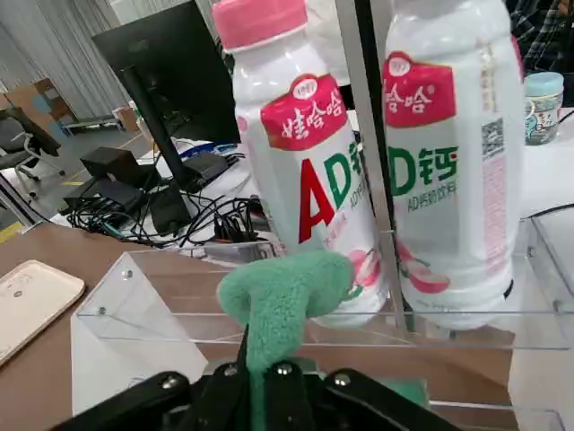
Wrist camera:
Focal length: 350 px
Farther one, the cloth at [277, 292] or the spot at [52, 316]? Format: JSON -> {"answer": "spot at [52, 316]"}
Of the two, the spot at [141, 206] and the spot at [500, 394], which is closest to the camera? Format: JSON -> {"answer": "spot at [500, 394]"}
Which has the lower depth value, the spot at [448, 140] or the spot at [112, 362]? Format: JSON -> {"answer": "spot at [448, 140]"}
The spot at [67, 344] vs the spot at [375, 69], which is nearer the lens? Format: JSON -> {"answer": "spot at [375, 69]"}
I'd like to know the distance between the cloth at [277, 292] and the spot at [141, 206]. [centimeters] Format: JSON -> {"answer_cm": 85.6}
